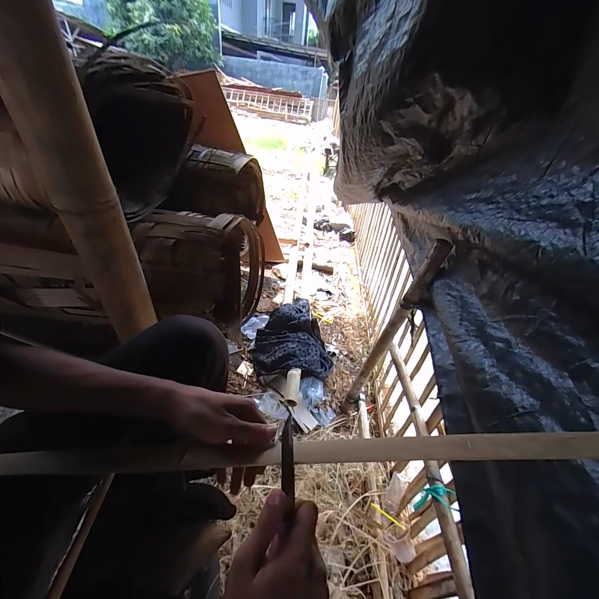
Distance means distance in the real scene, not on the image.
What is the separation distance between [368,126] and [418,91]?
0.207 meters

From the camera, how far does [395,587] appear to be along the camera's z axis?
852mm

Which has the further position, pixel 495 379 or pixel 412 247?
pixel 412 247

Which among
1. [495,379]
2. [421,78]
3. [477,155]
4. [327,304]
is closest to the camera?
[495,379]

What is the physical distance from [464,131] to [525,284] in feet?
1.289

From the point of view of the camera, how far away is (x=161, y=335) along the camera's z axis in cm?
35.9

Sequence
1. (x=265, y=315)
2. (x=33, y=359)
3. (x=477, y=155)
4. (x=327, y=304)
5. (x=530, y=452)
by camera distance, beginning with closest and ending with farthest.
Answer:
1. (x=530, y=452)
2. (x=33, y=359)
3. (x=477, y=155)
4. (x=265, y=315)
5. (x=327, y=304)

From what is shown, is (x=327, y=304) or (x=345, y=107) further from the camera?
(x=327, y=304)

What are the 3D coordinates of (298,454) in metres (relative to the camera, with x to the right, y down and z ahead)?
(-0.001, 0.159, 0.275)

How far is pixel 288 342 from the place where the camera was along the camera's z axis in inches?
53.27

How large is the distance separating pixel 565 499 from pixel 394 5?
0.899 meters

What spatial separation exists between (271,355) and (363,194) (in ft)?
2.978

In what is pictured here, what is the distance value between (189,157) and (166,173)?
0.292 ft

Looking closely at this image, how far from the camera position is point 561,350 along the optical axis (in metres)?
0.415

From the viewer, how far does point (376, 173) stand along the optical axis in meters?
0.965

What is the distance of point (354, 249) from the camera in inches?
104.47

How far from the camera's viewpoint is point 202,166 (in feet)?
2.836

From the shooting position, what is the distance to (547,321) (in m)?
0.447

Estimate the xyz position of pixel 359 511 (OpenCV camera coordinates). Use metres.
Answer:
(0.213, 0.755, 0.949)

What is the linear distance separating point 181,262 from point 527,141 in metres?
0.739

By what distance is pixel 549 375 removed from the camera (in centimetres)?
42.2

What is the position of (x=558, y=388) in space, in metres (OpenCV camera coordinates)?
(0.388, 0.133, 0.400)

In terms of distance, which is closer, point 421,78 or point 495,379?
point 495,379
